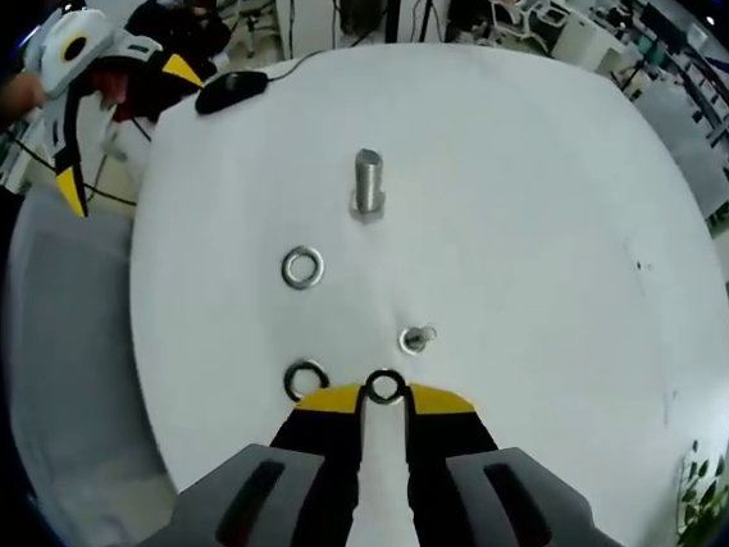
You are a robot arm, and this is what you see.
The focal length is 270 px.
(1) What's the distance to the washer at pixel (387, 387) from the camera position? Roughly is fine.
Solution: 18 cm
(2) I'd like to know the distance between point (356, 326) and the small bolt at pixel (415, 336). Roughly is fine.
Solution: 4 cm
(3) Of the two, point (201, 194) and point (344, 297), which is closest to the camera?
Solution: point (344, 297)
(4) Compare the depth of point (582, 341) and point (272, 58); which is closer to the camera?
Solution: point (582, 341)
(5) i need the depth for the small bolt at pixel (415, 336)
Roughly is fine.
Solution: 19 cm
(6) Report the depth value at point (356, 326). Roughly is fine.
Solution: 20 cm
